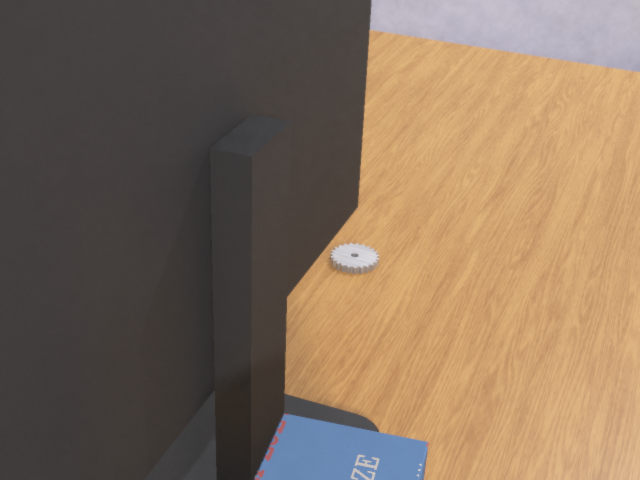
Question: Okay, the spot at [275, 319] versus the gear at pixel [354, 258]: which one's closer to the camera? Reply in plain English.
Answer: That's the spot at [275, 319].

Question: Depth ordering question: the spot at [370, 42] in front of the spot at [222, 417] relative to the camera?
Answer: Nope

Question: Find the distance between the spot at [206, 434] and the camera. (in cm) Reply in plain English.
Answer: The spot at [206, 434] sits about 71.1cm away.

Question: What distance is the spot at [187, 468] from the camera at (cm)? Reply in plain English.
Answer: Maybe 67.9cm.

